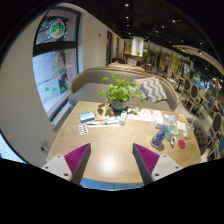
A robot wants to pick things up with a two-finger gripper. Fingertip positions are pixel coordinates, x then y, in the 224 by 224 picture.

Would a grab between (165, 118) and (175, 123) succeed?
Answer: Yes

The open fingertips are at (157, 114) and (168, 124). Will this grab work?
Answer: No

